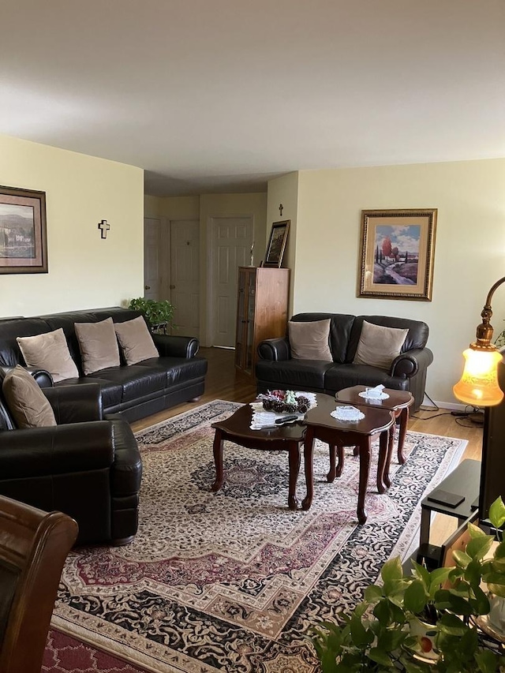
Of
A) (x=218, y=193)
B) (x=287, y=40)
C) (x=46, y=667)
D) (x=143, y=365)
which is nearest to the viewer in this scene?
(x=46, y=667)

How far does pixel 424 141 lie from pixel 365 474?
2.98 m

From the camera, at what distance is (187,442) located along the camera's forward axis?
4289 mm

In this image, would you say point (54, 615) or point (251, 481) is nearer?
point (54, 615)

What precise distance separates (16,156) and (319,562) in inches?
169

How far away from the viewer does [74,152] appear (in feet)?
17.9

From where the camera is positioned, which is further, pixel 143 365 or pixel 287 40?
pixel 143 365

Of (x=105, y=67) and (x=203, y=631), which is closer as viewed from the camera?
(x=203, y=631)

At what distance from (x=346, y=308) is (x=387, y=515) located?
3333mm

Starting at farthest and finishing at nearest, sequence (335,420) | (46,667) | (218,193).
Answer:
(218,193) > (335,420) > (46,667)

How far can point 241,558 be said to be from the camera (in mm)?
2670

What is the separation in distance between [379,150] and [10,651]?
16.0 ft

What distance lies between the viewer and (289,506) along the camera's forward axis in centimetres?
321

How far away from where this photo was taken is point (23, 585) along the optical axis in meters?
0.98

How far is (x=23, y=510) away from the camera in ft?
3.46

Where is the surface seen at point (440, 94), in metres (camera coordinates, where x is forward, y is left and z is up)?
(3.28, -1.14, 1.47)

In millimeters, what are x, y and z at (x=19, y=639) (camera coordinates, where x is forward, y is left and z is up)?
(967, 417, -542)

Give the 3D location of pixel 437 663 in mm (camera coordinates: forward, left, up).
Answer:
(646, -221, -390)

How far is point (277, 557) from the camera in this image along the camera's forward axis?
2.70 metres

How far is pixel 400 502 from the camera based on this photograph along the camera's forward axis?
3.35 m

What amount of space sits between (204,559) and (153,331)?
390 centimetres

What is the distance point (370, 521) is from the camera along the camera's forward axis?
3.08m

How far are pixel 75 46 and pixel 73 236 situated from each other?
3.07 metres
